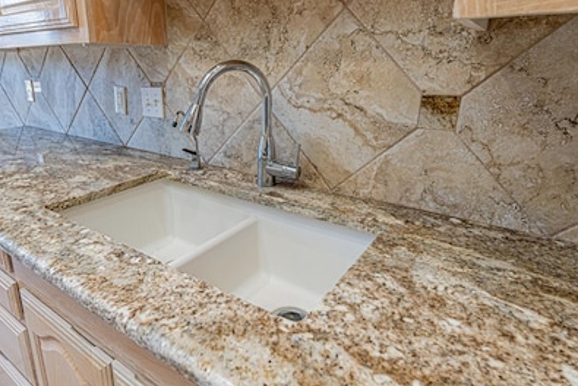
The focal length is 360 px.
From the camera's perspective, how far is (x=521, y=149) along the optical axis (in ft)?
2.50

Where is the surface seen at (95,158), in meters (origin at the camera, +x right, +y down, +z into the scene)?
(-0.70, -0.12, 1.19)

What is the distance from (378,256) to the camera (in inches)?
26.6

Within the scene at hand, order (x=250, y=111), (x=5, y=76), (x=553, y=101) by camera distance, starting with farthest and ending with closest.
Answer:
(x=5, y=76)
(x=250, y=111)
(x=553, y=101)

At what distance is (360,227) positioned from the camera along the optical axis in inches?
31.4

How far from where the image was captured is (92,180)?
98 centimetres

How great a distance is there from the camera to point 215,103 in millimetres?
1070

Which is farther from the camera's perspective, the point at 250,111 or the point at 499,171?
the point at 250,111

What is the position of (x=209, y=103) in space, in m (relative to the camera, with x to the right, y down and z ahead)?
(-0.25, -0.28, 1.08)

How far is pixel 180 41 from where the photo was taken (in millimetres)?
1073

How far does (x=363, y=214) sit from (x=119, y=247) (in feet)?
1.72

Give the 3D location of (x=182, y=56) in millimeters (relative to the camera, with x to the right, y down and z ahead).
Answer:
(-346, -436, 1086)

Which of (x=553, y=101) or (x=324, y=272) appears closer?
(x=553, y=101)

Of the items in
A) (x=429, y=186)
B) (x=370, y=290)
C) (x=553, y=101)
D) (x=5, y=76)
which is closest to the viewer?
(x=370, y=290)

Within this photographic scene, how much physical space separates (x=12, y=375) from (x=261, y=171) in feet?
3.13

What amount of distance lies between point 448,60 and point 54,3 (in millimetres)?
993

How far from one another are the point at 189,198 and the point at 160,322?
0.64 metres

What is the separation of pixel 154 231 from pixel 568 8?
1.04 meters

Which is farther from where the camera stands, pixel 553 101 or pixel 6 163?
pixel 6 163

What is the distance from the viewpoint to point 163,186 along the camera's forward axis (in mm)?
1096

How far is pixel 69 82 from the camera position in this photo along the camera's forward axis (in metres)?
1.43

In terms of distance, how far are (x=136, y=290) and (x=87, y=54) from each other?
4.02 ft

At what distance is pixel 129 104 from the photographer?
4.16 feet
